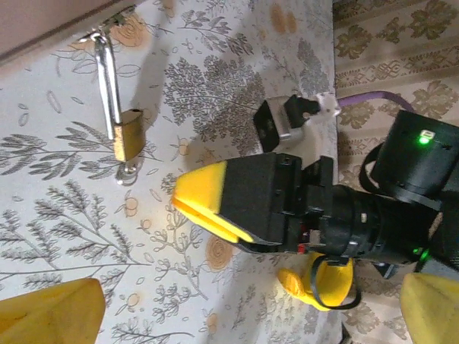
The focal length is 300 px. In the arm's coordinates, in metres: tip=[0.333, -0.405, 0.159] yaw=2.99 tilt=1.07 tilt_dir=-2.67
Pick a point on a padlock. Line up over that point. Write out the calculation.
Padlock: pixel (129, 135)
Going straight down, the gripper lands at: (55, 254)
Gap right in the picture ~ 0.031 m
Gap up in the picture ~ 0.074 m
Picture right, in the arm's axes = (cos(yaw), sin(yaw)) = (cos(2.99), sin(2.99)) = (-0.989, 0.151)
Picture up, in the arm's axes = (-sin(yaw), cos(yaw)) = (-0.151, -0.989)
Move = gap right * picture right + gap up * picture up = 0.031 * (-0.989, 0.151) + 0.074 * (-0.151, -0.989) = (-0.042, -0.069) m
Goal = tip + move = (0.333, -0.405) + (-0.042, -0.069) = (0.291, -0.474) m
Length of the move = sqrt((-0.042)**2 + (-0.069)**2) = 0.081 m
Lined up already (within 0.02 m)? 0.081 >= 0.02, so no
